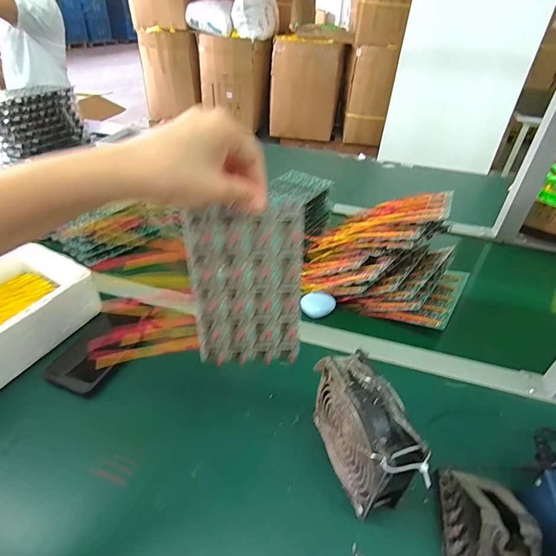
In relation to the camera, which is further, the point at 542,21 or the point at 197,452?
the point at 542,21

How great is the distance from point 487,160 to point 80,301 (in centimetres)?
238.4

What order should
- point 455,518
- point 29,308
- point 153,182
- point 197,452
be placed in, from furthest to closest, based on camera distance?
point 29,308 > point 197,452 > point 455,518 > point 153,182

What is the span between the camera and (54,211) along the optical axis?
0.23m

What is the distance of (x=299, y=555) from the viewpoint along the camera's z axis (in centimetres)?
34.8

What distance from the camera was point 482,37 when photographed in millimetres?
1954

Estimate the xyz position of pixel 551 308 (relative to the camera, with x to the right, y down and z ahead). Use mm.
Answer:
(642, 72, 845)

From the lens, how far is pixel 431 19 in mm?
2052

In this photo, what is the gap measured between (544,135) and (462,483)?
0.68 meters

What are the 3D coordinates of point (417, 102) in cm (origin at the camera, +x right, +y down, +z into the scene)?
(90.0, -112.9, 232.0)

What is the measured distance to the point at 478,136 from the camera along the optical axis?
215.8 cm

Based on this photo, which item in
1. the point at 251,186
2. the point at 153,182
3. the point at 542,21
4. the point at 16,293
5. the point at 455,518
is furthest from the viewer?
the point at 542,21

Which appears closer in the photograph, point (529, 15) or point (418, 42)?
point (529, 15)

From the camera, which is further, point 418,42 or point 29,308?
point 418,42

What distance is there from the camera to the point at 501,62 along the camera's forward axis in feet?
6.41

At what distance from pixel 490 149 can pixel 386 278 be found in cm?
204.1

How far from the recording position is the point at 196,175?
24.2 centimetres

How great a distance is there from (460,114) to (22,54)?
233.6 centimetres

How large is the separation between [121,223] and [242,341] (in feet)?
1.56

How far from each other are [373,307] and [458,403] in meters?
0.19

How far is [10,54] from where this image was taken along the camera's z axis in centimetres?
161.8

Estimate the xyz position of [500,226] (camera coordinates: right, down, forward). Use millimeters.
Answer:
(505, -116, 816)

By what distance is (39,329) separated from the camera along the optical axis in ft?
1.62
